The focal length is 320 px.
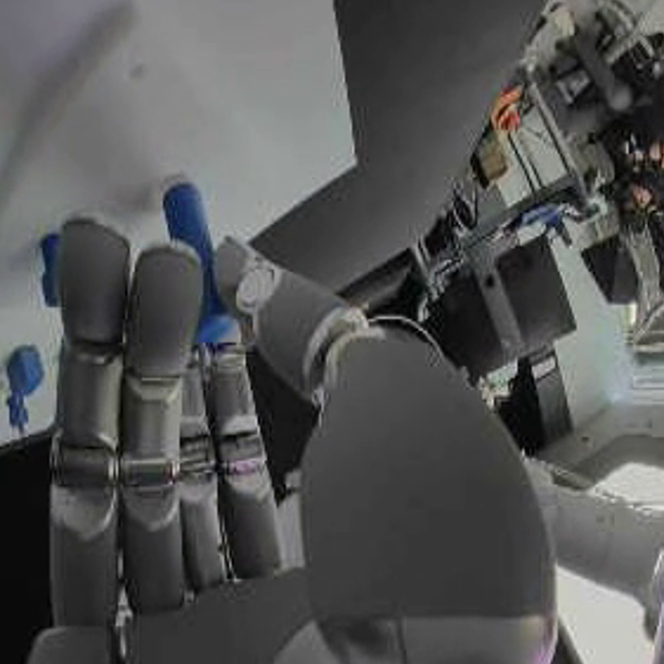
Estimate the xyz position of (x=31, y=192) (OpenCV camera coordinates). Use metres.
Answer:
(-0.088, -0.039, 0.066)

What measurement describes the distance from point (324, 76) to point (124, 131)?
0.249ft

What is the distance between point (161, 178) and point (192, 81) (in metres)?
0.036

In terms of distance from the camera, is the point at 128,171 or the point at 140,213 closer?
the point at 128,171

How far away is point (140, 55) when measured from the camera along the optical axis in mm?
63

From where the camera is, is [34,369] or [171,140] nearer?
[171,140]

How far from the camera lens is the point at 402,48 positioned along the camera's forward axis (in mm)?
126

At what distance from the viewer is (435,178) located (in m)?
0.310

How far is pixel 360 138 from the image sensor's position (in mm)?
179

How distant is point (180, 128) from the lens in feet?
0.305

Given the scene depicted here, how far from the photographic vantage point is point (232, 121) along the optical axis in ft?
0.350

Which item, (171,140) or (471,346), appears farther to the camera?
(471,346)

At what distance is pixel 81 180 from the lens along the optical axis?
0.257 ft

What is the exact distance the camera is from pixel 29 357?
0.378ft

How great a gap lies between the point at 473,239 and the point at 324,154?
1.004 metres

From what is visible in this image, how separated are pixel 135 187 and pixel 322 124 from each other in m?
0.086

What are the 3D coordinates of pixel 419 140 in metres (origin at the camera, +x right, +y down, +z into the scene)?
(0.066, -0.112, 0.218)

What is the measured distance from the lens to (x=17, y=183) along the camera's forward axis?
0.195 feet

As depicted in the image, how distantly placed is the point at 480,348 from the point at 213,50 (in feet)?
4.031

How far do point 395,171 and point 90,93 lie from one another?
226mm

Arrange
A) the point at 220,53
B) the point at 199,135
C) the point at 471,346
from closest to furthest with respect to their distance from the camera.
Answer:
the point at 220,53 → the point at 199,135 → the point at 471,346

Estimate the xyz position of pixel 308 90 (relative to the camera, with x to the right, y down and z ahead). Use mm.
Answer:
(-7, -78, 116)

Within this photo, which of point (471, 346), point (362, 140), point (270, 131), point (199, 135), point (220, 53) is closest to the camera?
point (220, 53)
